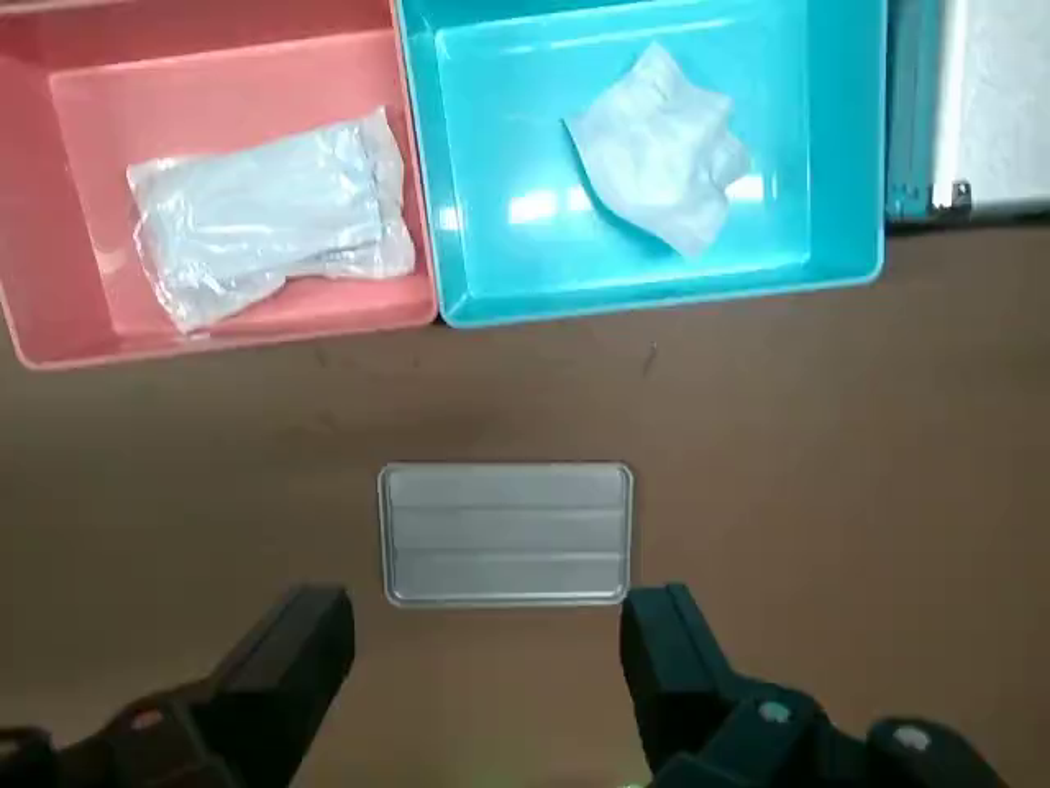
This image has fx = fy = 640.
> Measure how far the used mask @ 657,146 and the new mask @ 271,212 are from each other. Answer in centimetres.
roughly 32.0 centimetres
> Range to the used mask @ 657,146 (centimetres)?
roughly 51.0 centimetres
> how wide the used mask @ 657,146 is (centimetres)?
roughly 13.4 centimetres
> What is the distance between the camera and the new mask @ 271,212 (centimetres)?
roughly 52.0 centimetres
